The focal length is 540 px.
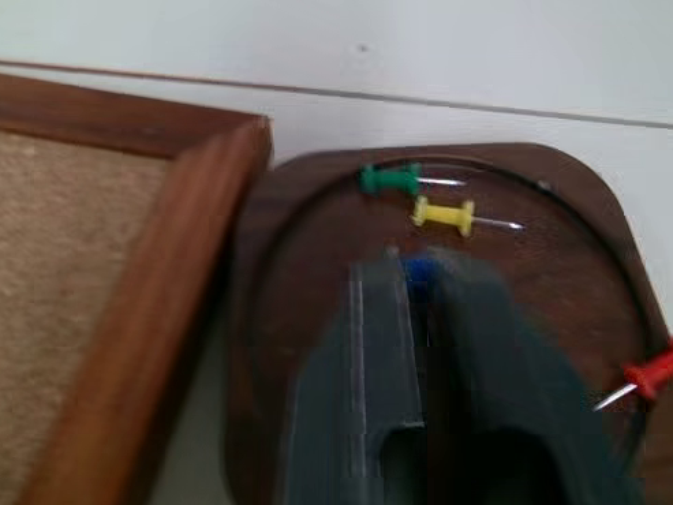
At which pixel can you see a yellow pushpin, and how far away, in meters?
(447,214), 0.132 meters

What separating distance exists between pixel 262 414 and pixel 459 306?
5.0 centimetres

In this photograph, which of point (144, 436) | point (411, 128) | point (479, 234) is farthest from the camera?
point (411, 128)

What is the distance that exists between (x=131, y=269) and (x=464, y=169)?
0.276ft

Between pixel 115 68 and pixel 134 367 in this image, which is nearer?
pixel 134 367

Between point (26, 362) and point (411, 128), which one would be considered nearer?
point (26, 362)

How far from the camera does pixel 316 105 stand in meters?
0.156

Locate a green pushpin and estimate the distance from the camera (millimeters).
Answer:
(392, 179), 134 millimeters

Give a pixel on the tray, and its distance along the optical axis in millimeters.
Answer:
[586, 217], 131 millimeters

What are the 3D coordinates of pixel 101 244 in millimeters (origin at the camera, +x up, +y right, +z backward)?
(2, -54, -123)

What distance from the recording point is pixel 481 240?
0.130m

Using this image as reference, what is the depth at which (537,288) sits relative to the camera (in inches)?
4.81

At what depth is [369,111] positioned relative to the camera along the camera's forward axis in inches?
6.15

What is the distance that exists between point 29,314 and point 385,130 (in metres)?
0.101

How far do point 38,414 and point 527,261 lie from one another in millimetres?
109

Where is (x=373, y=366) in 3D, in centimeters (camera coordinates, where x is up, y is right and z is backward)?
(-1.4, 0.4, -6.5)

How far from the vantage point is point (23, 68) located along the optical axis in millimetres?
158

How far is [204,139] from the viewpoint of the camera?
0.449 feet

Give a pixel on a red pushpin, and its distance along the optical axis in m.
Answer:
[657, 369], 0.110 m

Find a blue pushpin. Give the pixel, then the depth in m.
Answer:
(419,270), 0.086 m

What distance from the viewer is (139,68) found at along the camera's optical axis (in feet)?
0.527

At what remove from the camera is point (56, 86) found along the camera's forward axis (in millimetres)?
145
